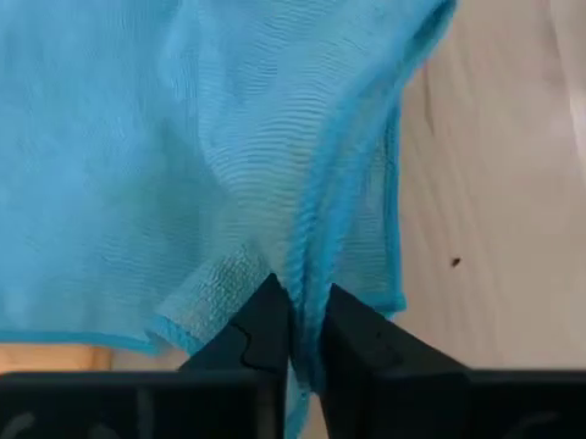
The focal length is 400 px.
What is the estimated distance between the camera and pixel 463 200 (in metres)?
0.174

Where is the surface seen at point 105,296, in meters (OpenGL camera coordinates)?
(-0.068, -0.028, -0.137)

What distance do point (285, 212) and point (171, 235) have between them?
0.060 meters

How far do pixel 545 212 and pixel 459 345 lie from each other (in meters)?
0.070

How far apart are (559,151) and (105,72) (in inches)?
7.90

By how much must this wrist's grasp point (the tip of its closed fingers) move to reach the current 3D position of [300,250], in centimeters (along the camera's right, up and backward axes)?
(0.1, 1.2, 1.1)

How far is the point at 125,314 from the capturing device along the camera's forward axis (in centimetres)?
13.8

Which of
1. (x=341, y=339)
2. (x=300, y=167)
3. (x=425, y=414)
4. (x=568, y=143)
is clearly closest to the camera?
(x=425, y=414)

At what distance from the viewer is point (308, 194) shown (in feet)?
0.346

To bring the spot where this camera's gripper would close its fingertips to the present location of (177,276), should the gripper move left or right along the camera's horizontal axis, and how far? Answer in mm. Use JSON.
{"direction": "left", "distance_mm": 44}

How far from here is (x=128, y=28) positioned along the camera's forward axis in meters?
0.162

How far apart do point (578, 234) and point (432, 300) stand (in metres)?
0.072

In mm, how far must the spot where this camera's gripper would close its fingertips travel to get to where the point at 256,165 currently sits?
38

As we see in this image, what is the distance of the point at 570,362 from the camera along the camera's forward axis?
164 millimetres

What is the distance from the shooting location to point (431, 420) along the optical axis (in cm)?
4.4

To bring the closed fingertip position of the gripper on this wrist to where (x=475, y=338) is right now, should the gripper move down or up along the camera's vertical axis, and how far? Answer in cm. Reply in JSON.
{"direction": "down", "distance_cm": 2.7}

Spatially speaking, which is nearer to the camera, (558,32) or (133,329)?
(133,329)

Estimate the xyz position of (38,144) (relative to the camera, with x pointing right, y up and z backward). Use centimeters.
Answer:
(-9.9, 2.9, -14.5)

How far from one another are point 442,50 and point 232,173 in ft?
0.431

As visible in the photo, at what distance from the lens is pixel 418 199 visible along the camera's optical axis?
0.563ft

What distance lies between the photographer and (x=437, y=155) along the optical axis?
178 mm

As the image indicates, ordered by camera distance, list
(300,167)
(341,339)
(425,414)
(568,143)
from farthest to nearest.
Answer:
(568,143) > (300,167) > (341,339) > (425,414)

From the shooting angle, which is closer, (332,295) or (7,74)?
(332,295)

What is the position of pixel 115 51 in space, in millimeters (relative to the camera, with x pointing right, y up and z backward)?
(-74, 70, -159)

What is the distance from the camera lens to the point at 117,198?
0.477ft

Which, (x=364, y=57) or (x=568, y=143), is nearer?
(x=364, y=57)

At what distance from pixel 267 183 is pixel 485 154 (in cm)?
11.6
